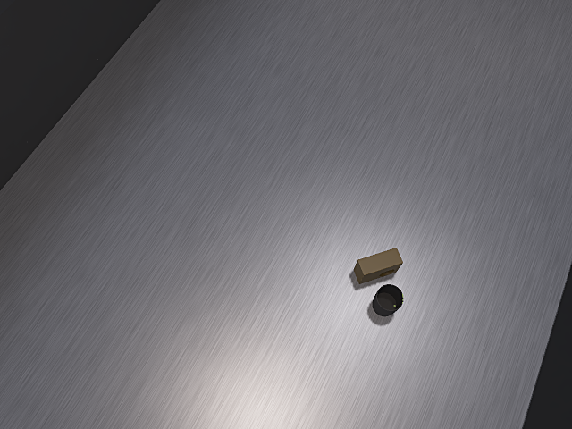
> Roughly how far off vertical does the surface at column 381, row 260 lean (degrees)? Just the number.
90
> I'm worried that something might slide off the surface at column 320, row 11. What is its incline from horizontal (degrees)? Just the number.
0
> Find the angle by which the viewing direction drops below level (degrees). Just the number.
67
